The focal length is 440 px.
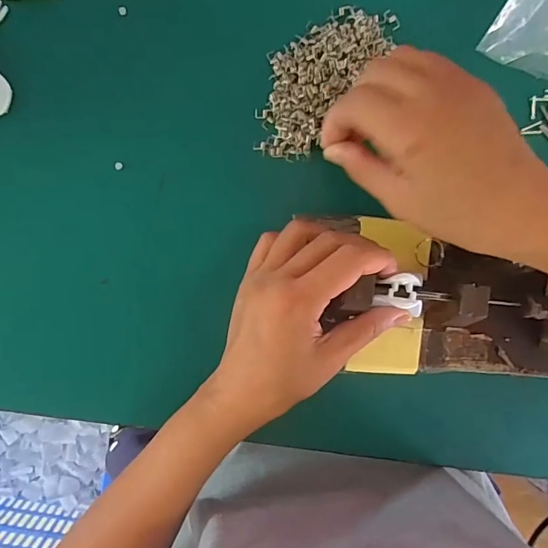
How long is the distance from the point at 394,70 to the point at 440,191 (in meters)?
0.07

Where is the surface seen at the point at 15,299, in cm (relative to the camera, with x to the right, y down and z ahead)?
(-20.0, 2.1, 32.0)

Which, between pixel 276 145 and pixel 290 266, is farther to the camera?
pixel 276 145

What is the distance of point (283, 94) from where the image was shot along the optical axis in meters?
0.32

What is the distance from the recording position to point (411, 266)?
0.32m

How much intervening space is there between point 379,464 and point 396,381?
0.08 metres

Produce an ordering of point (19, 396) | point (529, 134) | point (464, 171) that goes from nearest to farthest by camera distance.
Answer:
1. point (464, 171)
2. point (19, 396)
3. point (529, 134)

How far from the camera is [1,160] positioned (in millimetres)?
305

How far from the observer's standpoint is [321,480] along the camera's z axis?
329mm

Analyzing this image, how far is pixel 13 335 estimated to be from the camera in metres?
0.32

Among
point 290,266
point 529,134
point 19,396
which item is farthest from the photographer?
point 529,134

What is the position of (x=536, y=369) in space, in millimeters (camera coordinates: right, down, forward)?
(186, 70, 329)

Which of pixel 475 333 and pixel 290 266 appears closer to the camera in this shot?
pixel 290 266

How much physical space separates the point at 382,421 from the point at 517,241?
15.4 centimetres

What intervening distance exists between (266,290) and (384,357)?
11.2cm

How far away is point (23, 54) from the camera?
305mm

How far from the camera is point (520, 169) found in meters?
0.23

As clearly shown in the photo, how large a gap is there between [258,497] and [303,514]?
0.04m

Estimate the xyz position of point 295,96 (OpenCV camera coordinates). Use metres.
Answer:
(0.013, -0.122, 0.315)

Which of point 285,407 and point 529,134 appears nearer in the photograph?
point 285,407

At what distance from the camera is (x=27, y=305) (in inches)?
12.76

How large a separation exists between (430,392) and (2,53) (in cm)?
38.6

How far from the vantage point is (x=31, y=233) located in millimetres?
322
